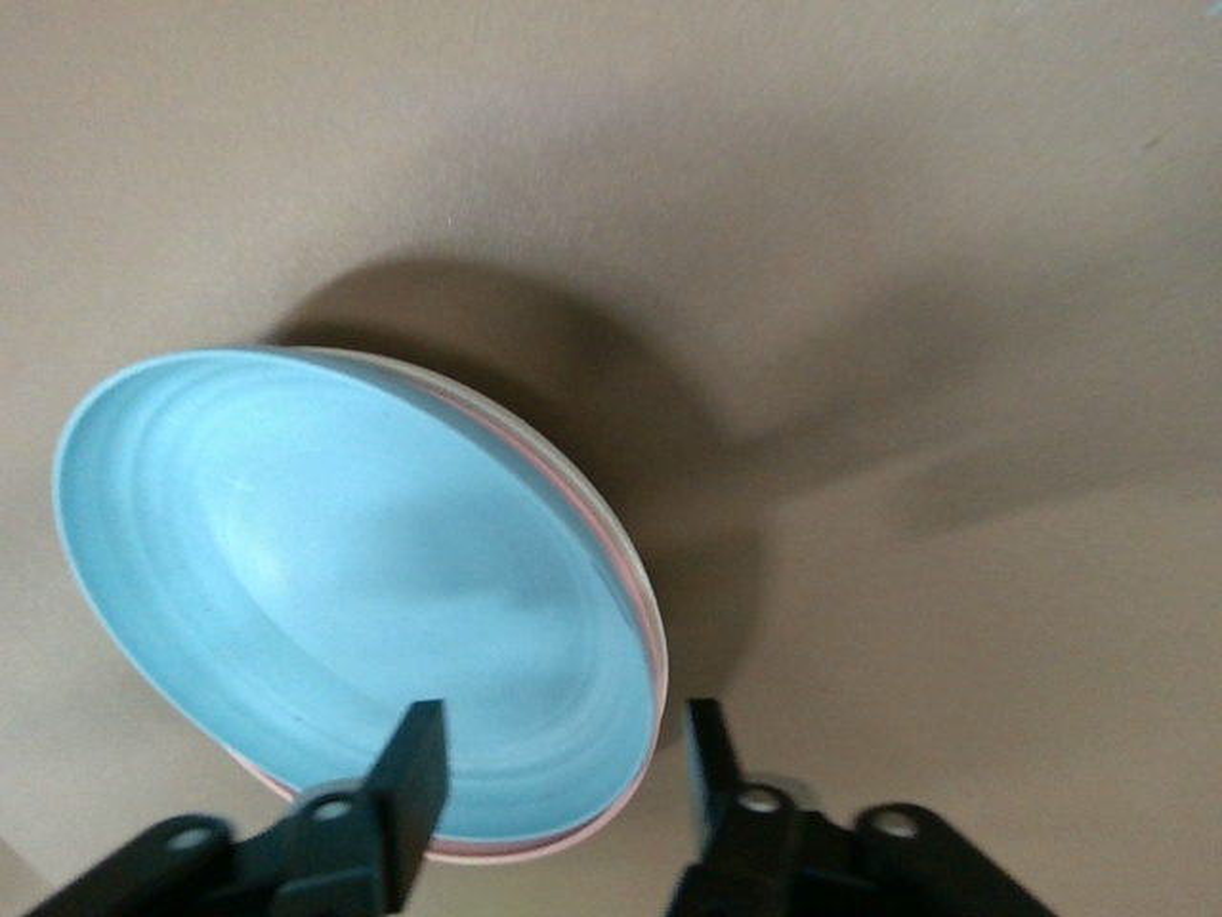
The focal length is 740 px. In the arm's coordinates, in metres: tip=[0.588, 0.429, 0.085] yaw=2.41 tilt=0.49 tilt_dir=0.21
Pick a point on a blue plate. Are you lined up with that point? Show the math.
Blue plate: pixel (342, 574)
Spot straight below the gripper: (663, 513)
Gap right in the image ≈ -0.099 m
Gap up in the image ≈ -0.019 m
Image right, in the arm's axes = (cos(yaw), sin(yaw)) = (cos(2.41), sin(2.41)) = (-0.744, 0.668)
Image up, in the arm's axes = (-sin(yaw), cos(yaw)) = (-0.668, -0.744)
Move = gap right · image right + gap up · image up = -0.099 · (-0.744, 0.668) + (-0.019) · (-0.668, -0.744) = (0.086, -0.052) m
New position = tip + move = (0.588, 0.429) + (0.086, -0.052) = (0.674, 0.377) m
Distance to move = √(0.086² + (-0.052)²) = 0.100 m
Lined up (within 0.02 m)? 0.100 ≥ 0.02, so no
